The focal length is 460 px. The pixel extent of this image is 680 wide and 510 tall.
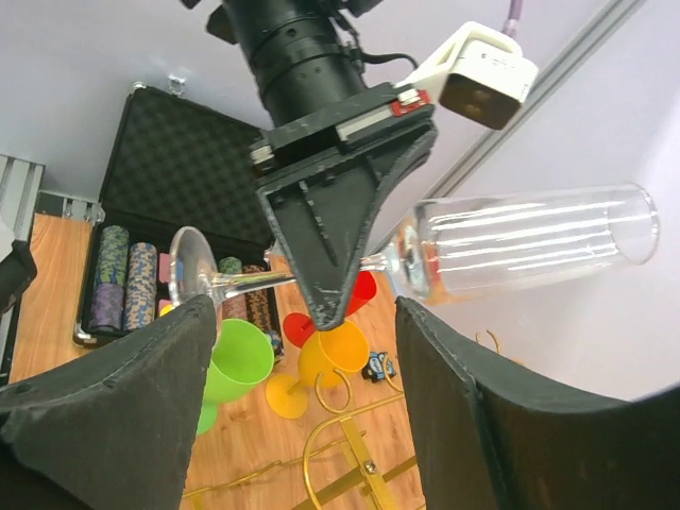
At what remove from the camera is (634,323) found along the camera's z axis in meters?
0.68

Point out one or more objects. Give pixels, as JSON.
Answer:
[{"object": "glass", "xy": [526, 239]}]

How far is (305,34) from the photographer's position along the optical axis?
24.4 centimetres

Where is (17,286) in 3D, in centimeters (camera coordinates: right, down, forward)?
(-33.9, 3.3, 46.3)

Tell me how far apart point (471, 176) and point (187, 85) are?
58.3cm

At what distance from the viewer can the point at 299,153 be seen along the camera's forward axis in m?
0.23

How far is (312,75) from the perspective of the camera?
23.9 centimetres

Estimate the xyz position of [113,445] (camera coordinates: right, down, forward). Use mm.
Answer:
(-40, 34, 79)

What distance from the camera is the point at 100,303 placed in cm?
58.6

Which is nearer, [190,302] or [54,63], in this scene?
[190,302]

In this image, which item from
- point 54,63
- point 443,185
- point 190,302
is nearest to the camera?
point 190,302

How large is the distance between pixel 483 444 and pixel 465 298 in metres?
0.18

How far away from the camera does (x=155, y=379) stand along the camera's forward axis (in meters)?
0.10

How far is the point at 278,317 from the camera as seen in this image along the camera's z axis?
29.90 inches

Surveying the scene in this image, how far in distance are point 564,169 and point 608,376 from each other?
0.35 m

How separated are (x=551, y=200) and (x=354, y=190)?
0.339 feet

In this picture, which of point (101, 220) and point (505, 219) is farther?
point (101, 220)

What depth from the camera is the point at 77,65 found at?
2.016 ft
